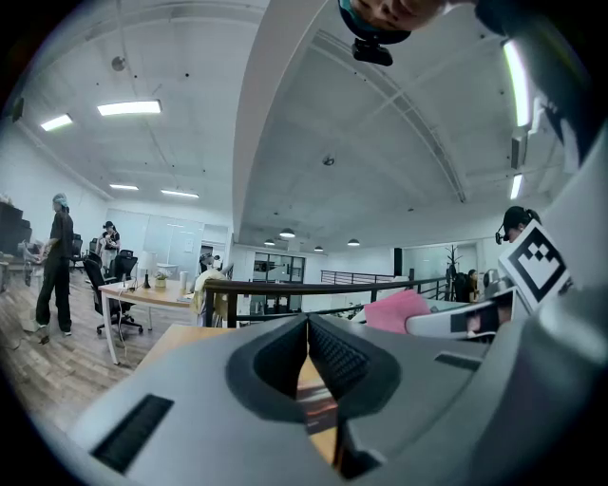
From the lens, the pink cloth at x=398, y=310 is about 0.153 m away.
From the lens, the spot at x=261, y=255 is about 6.239 m away.
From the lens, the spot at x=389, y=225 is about 4.698 m away.
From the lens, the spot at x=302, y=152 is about 2.597 m away.
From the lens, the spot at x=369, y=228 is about 5.271 m away.
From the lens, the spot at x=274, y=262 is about 6.378 m away.
